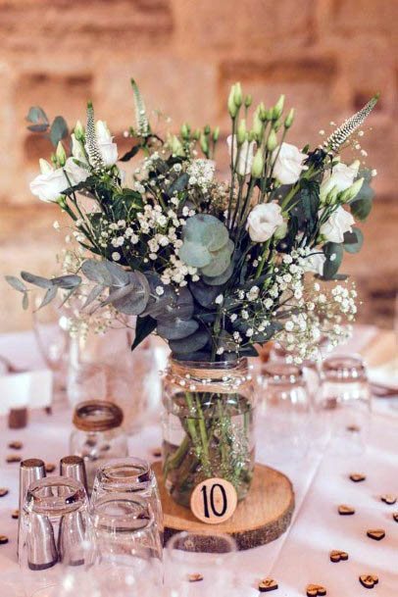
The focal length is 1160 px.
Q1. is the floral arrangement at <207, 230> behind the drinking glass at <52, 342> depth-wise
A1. No

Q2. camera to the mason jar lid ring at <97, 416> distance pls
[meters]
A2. About 1.39 m

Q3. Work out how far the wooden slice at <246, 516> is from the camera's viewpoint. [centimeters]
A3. About 133 cm

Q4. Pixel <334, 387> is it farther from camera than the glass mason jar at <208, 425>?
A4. Yes

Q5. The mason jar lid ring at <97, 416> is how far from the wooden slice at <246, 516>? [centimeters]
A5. About 21 cm

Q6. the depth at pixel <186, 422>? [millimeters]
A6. About 1324 mm

